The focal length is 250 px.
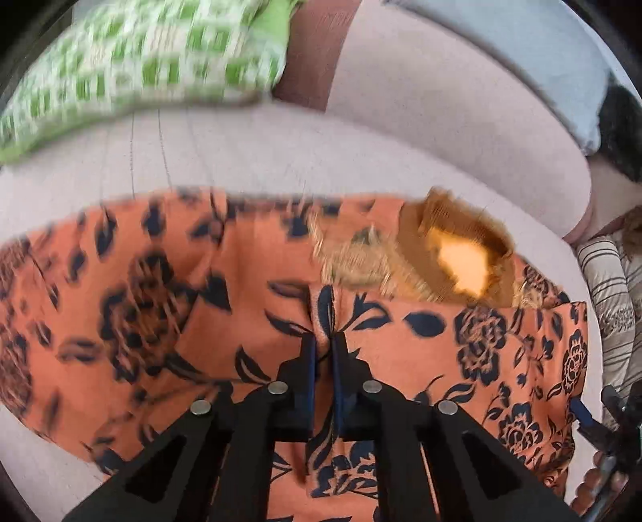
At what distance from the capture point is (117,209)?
12.6cm

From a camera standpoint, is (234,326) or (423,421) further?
(234,326)

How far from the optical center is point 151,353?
10.4 centimetres

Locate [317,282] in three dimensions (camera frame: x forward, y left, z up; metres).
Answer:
(0.144, 0.001, -0.004)

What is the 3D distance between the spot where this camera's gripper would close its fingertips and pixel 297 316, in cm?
1.7

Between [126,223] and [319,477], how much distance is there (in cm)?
19.1

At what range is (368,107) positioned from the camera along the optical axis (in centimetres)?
29.2

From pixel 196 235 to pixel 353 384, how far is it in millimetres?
120

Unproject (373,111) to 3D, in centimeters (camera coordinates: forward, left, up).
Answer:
(29.7, -7.9, 23.8)

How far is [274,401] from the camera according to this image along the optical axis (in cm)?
7.1

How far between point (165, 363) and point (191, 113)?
0.275 meters

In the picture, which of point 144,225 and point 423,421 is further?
point 144,225

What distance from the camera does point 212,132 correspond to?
21.0 cm

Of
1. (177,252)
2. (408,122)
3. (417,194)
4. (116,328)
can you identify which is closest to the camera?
(116,328)

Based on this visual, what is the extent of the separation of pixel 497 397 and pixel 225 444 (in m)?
0.194

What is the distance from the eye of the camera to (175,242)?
131 mm

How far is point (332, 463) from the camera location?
10.2 cm

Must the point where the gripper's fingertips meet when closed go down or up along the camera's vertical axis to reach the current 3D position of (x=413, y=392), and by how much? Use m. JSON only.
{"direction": "down", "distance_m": 0.036}

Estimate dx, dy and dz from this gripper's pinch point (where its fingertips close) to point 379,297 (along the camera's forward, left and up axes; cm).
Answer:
(2.0, -3.8, 2.1)

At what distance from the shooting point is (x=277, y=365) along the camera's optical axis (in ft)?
0.386

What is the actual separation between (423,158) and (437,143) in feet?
0.207

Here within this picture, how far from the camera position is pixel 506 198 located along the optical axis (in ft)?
1.149

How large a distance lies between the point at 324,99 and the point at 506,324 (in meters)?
0.360

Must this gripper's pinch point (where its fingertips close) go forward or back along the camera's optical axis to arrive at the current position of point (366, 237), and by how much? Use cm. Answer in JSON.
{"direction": "forward", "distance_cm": 3.6}

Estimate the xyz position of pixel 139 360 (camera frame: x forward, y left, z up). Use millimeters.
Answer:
(100, 95, -45)

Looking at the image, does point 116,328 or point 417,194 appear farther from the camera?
point 417,194

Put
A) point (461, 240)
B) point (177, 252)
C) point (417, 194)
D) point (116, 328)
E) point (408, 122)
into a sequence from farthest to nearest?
1. point (408, 122)
2. point (417, 194)
3. point (461, 240)
4. point (177, 252)
5. point (116, 328)
